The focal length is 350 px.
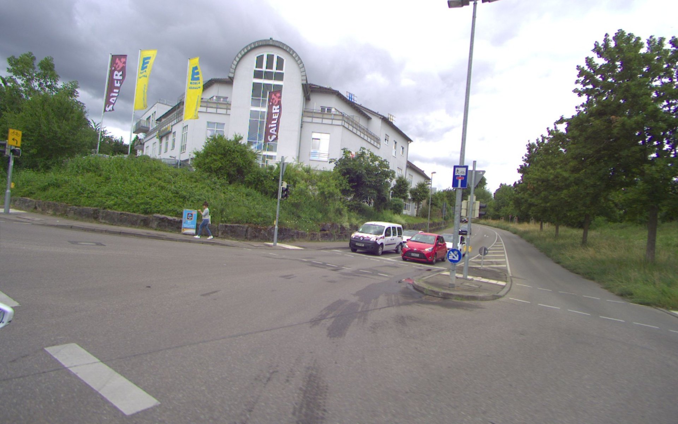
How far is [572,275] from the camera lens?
19.4 metres

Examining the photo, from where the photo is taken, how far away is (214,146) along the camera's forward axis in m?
21.8

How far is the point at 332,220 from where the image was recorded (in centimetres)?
2486

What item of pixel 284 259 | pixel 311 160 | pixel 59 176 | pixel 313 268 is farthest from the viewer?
pixel 311 160

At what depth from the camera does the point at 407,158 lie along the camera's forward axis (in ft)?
188

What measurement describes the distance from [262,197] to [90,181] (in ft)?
28.3

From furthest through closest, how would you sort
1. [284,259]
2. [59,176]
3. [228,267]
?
[59,176], [284,259], [228,267]

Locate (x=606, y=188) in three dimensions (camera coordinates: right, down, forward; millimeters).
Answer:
(14371, -1724, 18828)

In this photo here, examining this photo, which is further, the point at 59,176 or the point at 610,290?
the point at 59,176

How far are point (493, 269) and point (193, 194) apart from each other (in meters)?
16.4

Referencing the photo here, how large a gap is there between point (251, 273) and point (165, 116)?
2259 inches

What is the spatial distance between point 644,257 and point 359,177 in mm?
19426

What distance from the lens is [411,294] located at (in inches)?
354

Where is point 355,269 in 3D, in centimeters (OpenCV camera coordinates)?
(53, 168, 1278)

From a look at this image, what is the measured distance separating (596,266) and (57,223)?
25.6 meters

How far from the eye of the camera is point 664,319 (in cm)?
996

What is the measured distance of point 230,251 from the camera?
526 inches

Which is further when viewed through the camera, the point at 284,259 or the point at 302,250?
the point at 302,250

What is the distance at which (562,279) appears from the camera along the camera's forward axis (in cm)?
1723

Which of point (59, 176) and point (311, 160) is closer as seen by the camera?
point (59, 176)

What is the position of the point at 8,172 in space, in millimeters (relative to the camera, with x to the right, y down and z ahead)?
(-19148, -2699, 20110)

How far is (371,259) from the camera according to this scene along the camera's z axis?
16.6 m

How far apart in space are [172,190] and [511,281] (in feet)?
53.5
